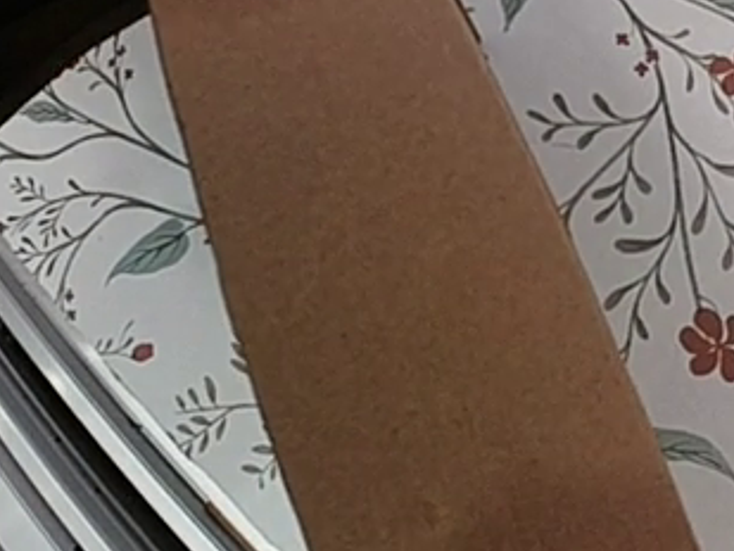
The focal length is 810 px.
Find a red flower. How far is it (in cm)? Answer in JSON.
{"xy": [711, 338], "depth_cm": 19.4}
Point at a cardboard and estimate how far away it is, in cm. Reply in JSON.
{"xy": [473, 469], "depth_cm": 10.1}
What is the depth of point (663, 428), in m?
0.195
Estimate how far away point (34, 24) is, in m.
0.133
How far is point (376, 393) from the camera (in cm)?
10.1
